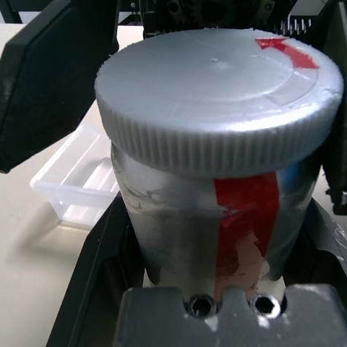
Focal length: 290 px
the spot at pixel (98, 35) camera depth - 9.5 cm
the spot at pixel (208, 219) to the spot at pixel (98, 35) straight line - 7.1 cm
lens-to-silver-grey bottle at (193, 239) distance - 7.3 cm
